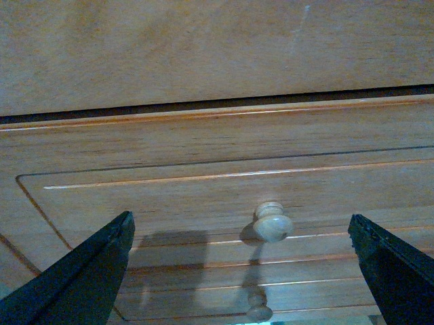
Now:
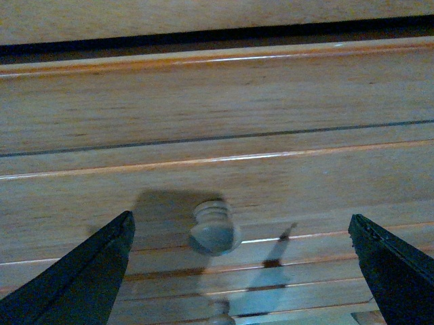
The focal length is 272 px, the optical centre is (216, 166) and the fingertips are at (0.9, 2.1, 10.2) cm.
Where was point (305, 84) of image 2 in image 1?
[341, 123]
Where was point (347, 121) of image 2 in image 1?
[368, 146]
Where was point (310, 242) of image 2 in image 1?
[339, 240]
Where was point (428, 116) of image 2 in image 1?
[426, 144]
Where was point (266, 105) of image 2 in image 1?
[316, 136]
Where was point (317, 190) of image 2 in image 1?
[345, 195]
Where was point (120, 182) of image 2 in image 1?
[210, 186]
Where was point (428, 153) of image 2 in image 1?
[427, 169]
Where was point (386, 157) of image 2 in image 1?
[396, 171]
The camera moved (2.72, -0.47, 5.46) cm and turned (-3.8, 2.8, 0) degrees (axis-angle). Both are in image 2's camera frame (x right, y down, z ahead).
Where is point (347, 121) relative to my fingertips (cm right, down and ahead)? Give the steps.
Match in image 1: (368, 146)
Lens distortion: small
Corrected for the turn = (368, 146) rotated by (3.8, -2.8, 0) degrees = (352, 128)
Parallax in y = 128 - 121 = 7 px, too small to triangulate
Depth ≈ 9.4 cm
Right of the camera = (x - centre x) · depth / focal length = (347 - 216) · 9.4 / 272 = 4.5 cm
Down from the camera = (y - centre y) · depth / focal length = (121 - 166) · 9.4 / 272 = -1.6 cm
Offset = (right, down, depth) - fingertips = (4.5, -1.6, 9.4) - (0.9, 2.1, 10.2) = (3.6, -3.7, -0.8) cm
Between the fingers? no
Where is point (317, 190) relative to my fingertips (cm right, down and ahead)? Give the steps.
Match in image 1: (345, 195)
Lens distortion: small, but the shift is too small to rely on once the turn is undone
Depth ≈ 11.8 cm
Right of the camera = (x - centre x) · depth / focal length = (317 - 216) · 11.8 / 272 = 4.4 cm
Down from the camera = (y - centre y) · depth / focal length = (190 - 166) · 11.8 / 272 = 1.0 cm
Offset = (right, down, depth) - fingertips = (4.4, 1.0, 11.8) - (0.9, 2.1, 10.2) = (3.5, -1.1, 1.6) cm
Between the fingers? no
